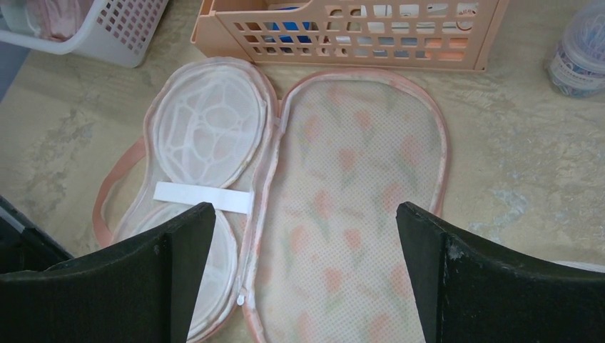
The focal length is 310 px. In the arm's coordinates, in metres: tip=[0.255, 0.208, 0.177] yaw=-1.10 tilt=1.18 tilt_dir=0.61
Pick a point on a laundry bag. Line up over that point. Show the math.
Laundry bag: at (305, 166)
Going straight down, the gripper lands at: (360, 234)
Gap right in the picture ≈ -0.055 m
Gap up in the picture ≈ 0.073 m
Picture right, in the arm's axes = (cos(yaw), sin(yaw)) = (cos(-1.10), sin(-1.10)) = (0.454, -0.891)
Picture up, in the arm's axes = (-sin(yaw), cos(yaw)) = (0.891, 0.454)
Move = gap right * picture right + gap up * picture up = -0.055 * (0.454, -0.891) + 0.073 * (0.891, 0.454) = (0.040, 0.082) m
Target = tip + move = (0.255, 0.208) + (0.040, 0.082) = (0.295, 0.290) m
Length of the move = sqrt(0.040^2 + 0.082^2) = 0.091 m
Lined up already (within 0.02 m)? 0.091 >= 0.02, so no
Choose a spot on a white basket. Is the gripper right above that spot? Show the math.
White basket: at (114, 35)
Going straight down, the gripper lands at: (360, 234)
Gap right in the picture ≈ -0.277 m
Gap up in the picture ≈ 0.241 m
Picture right, in the arm's axes = (cos(yaw), sin(yaw)) = (cos(-1.10), sin(-1.10)) = (0.454, -0.891)
Picture up, in the arm's axes = (-sin(yaw), cos(yaw)) = (0.891, 0.454)
Move = gap right * picture right + gap up * picture up = -0.277 * (0.454, -0.891) + 0.241 * (0.891, 0.454) = (0.089, 0.356) m
Target = tip + move = (0.255, 0.208) + (0.089, 0.356) = (0.344, 0.564) m
Length of the move = sqrt(0.089^2 + 0.356^2) = 0.367 m
Lined up (within 0.02 m)? 0.367 >= 0.02, so no
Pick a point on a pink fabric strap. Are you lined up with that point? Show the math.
Pink fabric strap: at (133, 155)
Going straight down, the gripper lands at: (360, 234)
Gap right in the picture ≈ -0.295 m
Gap up in the picture ≈ 0.110 m
Picture right, in the arm's axes = (cos(yaw), sin(yaw)) = (cos(-1.10), sin(-1.10)) = (0.454, -0.891)
Picture up, in the arm's axes = (-sin(yaw), cos(yaw)) = (0.891, 0.454)
Move = gap right * picture right + gap up * picture up = -0.295 * (0.454, -0.891) + 0.110 * (0.891, 0.454) = (-0.036, 0.313) m
Target = tip + move = (0.255, 0.208) + (-0.036, 0.313) = (0.219, 0.521) m
Length of the move = sqrt((-0.036)^2 + 0.313^2) = 0.315 m
Lined up (within 0.02 m)? 0.315 >= 0.02, so no
